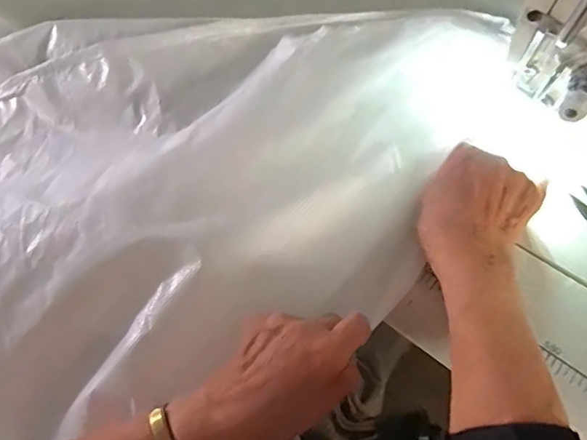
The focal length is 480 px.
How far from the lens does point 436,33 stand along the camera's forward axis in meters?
0.46

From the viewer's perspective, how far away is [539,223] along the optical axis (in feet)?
1.32

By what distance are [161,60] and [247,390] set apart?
0.31m

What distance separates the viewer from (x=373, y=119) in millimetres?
397

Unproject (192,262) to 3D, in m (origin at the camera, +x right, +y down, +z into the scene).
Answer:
(-0.074, 0.031, 0.343)

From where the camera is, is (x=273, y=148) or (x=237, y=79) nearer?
(x=273, y=148)

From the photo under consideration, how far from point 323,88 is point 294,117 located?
38 mm

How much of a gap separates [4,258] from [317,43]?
32.3cm

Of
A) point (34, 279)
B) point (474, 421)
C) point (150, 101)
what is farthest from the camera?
point (150, 101)

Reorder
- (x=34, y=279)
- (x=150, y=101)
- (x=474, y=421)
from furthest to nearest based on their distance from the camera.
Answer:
(x=150, y=101) > (x=34, y=279) > (x=474, y=421)

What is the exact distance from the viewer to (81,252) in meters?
0.35

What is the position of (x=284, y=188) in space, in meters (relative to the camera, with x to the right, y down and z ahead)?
(-0.008, -0.024, 0.367)

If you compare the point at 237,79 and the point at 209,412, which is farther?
the point at 237,79

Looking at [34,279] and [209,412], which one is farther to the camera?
[34,279]

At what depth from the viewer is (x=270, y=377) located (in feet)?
1.01

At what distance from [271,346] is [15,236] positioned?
0.751 feet

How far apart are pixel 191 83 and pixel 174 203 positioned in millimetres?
146

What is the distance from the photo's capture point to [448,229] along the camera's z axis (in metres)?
0.35

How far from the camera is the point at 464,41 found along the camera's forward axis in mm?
460

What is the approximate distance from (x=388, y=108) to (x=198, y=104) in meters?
0.17

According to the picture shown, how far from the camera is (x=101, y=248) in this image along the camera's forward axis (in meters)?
0.35

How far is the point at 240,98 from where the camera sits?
0.41m

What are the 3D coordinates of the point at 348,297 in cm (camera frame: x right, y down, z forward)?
(4.0, 5.9, 36.5)
